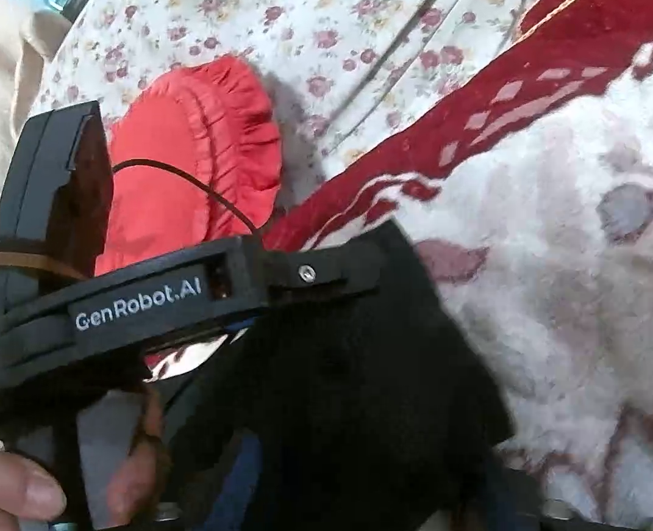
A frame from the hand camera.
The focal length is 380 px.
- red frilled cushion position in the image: (205, 151)
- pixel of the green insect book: Not in this picture
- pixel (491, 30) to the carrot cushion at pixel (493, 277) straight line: Not in view
